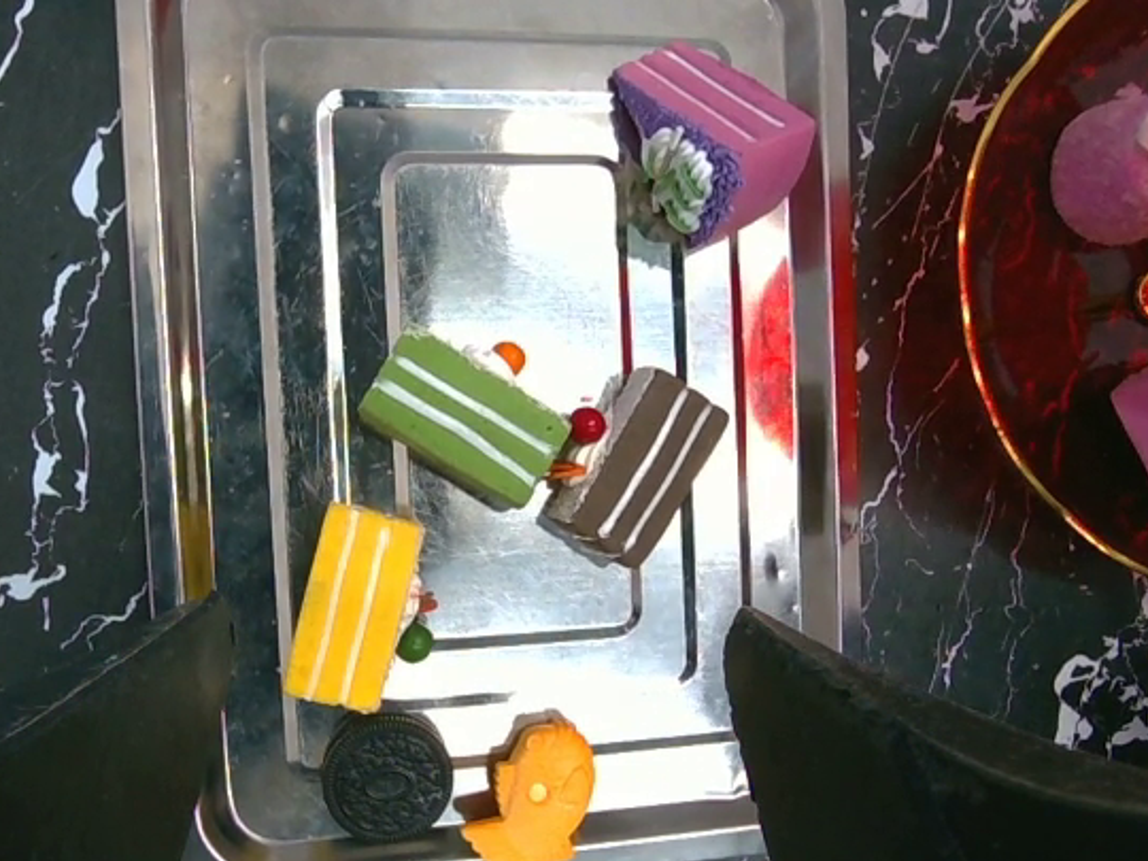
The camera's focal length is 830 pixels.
Measure the yellow sweet at <364, 564> for me, longest side. Answer: 63 mm.
Measure the pink block sweet at <738, 139> for me, longest side. Answer: 70 mm.
How wide is the pink block sweet at <738, 139>, for grasping purposes? Answer: 50 mm.
What's the grasp width for the yellow sweet at <364, 564>? Answer: 31 mm.
